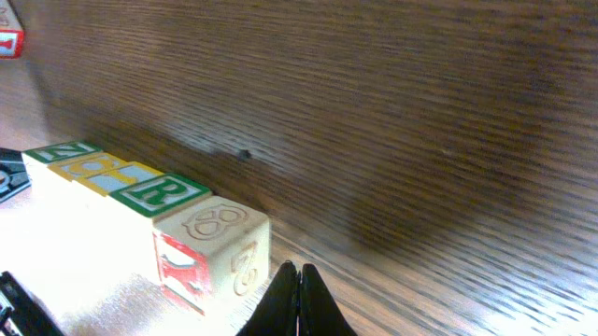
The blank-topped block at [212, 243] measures 4.2 cm across.
